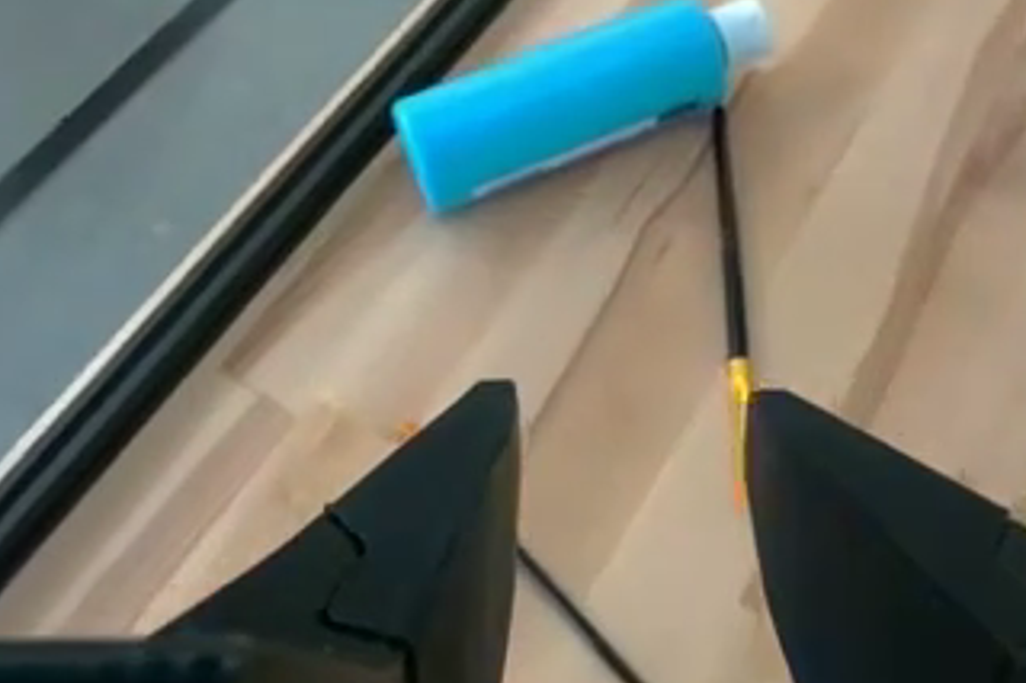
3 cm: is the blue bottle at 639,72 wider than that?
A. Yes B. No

A

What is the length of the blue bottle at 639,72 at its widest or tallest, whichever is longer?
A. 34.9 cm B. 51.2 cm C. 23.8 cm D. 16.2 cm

D

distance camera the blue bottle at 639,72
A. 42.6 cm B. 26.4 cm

A

